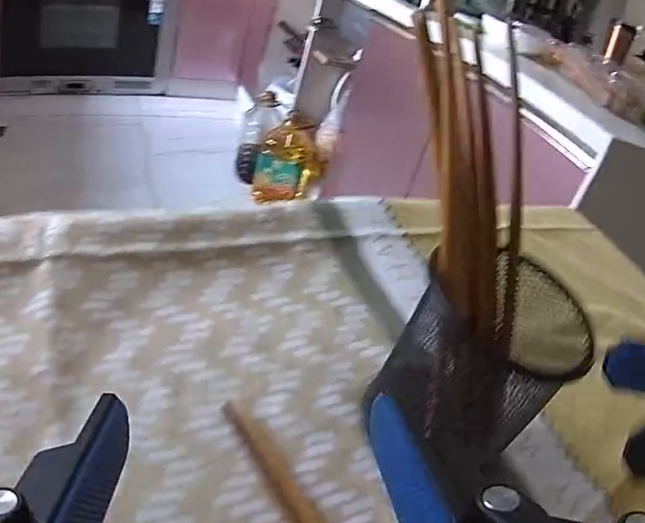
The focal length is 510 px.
<question>How far off is the spot at (429, 81) from whoever took this picture? Spell it out.</question>
<answer>twenty-one centimetres</answer>
<question>Work out how far the spot at (59, 247) is from the spot at (429, 81). Spell it out.</question>
<answer>twenty-two centimetres</answer>
<question>Camera distance of the spot at (583, 460)? Spell it out.</question>
<answer>twenty-eight centimetres</answer>
<question>Relative to the spot at (155, 522), how far back does the spot at (59, 247) sit? Spell it out.</question>
<answer>nine centimetres</answer>
<question>What's the distance from my viewpoint to the spot at (169, 20)? Spell it out.</question>
<answer>two hundred seven centimetres</answer>
<question>Find the distance between the spot at (583, 460) and the spot at (94, 30). Spell it out.</question>
<answer>two hundred thirty-seven centimetres</answer>
